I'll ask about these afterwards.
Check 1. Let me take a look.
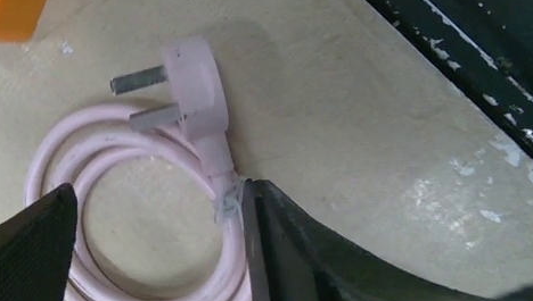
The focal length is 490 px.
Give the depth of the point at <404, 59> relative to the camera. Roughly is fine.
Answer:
18 cm
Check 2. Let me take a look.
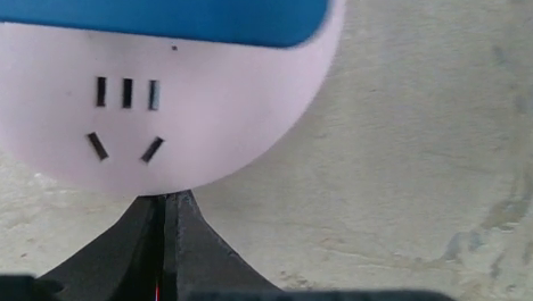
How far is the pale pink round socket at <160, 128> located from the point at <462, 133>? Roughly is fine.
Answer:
10 cm
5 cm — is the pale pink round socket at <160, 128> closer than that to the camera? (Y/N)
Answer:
N
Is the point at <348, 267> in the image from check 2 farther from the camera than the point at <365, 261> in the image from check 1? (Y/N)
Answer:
Y
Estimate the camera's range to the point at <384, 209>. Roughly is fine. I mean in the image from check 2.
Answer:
17 cm
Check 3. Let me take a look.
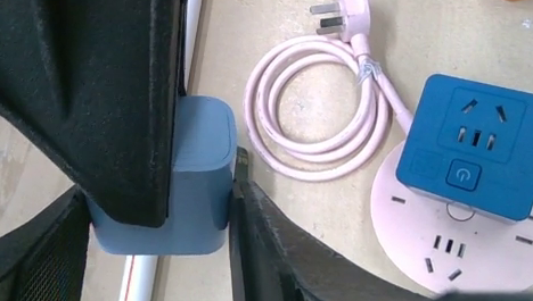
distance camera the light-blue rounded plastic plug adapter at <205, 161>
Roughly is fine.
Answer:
12 cm
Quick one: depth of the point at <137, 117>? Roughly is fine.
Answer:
10 cm
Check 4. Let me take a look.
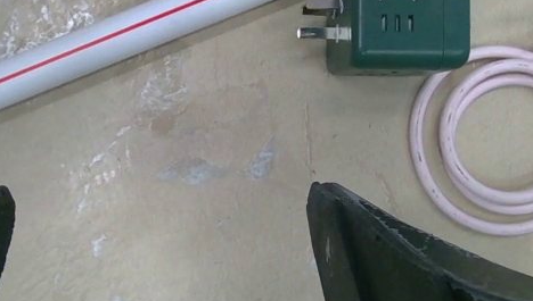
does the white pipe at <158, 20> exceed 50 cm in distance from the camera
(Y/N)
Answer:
N
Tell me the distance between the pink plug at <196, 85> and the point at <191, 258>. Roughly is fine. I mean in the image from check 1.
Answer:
8 cm
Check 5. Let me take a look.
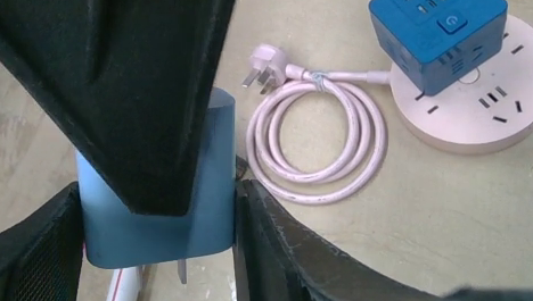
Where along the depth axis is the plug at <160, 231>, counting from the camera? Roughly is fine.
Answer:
12 cm
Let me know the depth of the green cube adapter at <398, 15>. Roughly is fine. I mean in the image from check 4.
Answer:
24 cm
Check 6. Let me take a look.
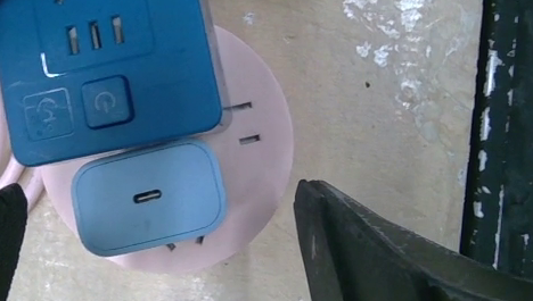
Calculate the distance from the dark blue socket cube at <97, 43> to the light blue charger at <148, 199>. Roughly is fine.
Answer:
4 cm
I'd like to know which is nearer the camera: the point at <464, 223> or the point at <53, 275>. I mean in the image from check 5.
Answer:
The point at <53, 275>
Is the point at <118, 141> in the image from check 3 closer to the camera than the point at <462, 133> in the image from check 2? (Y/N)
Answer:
Y
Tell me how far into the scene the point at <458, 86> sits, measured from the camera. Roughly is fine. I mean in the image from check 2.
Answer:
16 cm
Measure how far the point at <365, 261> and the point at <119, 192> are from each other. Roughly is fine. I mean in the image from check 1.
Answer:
14 cm
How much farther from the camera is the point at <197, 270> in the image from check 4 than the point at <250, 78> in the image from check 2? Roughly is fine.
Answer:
17 cm
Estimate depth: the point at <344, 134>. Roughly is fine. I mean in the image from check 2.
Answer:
16 cm
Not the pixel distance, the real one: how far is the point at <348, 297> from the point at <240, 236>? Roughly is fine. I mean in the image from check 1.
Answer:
5 cm
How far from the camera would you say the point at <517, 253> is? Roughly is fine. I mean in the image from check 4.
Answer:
32 cm
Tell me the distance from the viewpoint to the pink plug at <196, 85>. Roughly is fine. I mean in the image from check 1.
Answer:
18 cm
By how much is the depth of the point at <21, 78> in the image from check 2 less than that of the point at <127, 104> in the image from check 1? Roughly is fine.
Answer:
9 cm
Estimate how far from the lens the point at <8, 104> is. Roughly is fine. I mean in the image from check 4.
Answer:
26 cm
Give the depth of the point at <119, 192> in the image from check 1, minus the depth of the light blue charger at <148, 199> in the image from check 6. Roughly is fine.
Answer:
8 cm
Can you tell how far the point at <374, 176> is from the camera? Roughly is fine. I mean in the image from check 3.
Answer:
35 cm
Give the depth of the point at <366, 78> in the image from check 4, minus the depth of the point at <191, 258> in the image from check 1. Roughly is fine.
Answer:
9 cm
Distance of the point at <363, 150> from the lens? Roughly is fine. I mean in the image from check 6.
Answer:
22 cm
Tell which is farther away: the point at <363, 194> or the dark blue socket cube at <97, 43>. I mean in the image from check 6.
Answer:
The point at <363, 194>
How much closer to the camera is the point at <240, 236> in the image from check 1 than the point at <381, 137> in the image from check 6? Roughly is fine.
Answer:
10 cm
